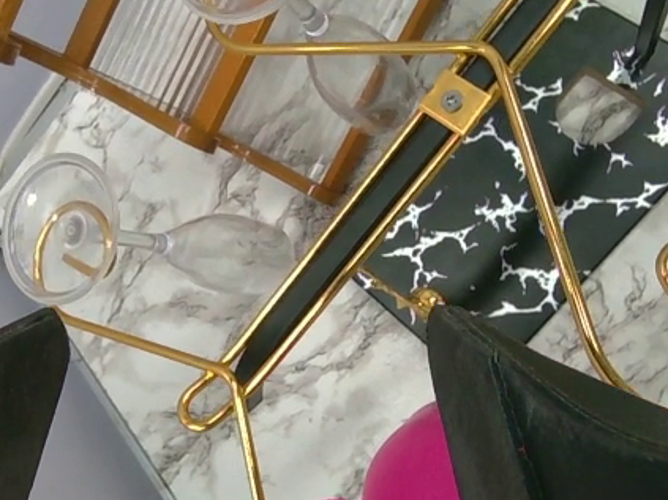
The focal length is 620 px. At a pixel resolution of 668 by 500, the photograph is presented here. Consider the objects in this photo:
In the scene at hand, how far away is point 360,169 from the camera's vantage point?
517 mm

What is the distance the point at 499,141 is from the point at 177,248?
0.248m

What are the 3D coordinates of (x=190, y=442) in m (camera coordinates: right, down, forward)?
(-0.132, 0.176, 0.558)

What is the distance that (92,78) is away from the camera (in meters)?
0.392

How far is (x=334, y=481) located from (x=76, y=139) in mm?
425

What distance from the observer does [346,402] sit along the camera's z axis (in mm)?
510

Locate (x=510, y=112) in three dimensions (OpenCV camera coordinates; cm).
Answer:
(5.5, -4.3, 20.0)

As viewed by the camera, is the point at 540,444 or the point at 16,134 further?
the point at 16,134

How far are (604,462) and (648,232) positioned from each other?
0.413 m

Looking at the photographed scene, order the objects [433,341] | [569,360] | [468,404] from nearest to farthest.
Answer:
[468,404] < [433,341] < [569,360]

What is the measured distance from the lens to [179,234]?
14.12 inches

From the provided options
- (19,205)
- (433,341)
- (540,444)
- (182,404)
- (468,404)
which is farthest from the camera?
(19,205)

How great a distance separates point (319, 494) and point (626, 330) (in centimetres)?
26.7

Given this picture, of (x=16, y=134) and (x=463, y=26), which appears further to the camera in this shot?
(x=16, y=134)

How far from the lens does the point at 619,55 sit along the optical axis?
0.437 m

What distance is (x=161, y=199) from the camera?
1.920 ft

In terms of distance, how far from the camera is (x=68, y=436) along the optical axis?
568 millimetres

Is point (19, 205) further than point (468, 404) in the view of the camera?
Yes

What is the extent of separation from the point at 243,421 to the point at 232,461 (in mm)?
343

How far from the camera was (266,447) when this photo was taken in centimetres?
53.2

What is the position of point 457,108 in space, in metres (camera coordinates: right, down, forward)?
(0.040, -0.046, 0.206)

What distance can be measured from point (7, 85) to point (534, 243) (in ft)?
1.779

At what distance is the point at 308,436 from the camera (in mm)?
520
